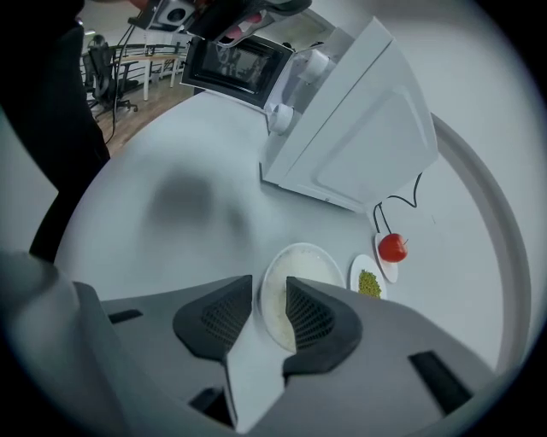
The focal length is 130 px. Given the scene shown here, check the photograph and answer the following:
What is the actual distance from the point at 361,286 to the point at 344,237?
102 millimetres

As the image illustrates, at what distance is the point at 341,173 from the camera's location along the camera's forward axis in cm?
18.6

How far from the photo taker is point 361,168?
177mm

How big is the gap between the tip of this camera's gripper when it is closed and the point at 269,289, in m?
0.035

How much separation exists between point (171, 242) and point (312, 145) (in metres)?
0.192

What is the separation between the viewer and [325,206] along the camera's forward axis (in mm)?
268

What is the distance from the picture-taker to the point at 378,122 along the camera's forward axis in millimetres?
109

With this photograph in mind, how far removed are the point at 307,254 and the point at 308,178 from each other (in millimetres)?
115

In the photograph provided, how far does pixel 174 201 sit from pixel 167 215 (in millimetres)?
20

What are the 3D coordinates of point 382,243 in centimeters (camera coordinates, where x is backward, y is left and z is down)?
(-28.8, -30.3, 7.7)

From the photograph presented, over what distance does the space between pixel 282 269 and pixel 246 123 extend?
37.9 centimetres

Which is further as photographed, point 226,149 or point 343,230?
point 343,230

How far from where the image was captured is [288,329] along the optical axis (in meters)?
0.116

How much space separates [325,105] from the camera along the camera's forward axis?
0.332 ft

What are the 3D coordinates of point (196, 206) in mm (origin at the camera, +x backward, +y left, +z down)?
(-141, 92, -11)

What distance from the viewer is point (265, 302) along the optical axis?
4.69 inches

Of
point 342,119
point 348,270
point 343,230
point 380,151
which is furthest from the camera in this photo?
point 343,230

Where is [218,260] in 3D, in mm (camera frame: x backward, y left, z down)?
(-125, 57, 47)

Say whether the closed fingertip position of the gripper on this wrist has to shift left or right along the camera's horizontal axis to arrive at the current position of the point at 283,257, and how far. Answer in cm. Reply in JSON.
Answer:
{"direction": "right", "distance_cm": 2.0}

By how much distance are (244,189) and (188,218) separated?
0.292 feet

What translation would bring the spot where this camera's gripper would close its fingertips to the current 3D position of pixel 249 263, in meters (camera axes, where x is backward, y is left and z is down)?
(-0.032, 0.019, 0.000)

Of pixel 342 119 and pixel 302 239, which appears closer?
pixel 342 119

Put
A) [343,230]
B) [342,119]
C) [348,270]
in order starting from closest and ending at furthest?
[342,119]
[348,270]
[343,230]

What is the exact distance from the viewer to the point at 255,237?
0.158 metres

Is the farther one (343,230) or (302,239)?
(343,230)

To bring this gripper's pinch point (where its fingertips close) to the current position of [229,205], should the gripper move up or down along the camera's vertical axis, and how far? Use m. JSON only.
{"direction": "up", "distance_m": 0.067}

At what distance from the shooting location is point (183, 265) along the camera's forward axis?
0.349 ft
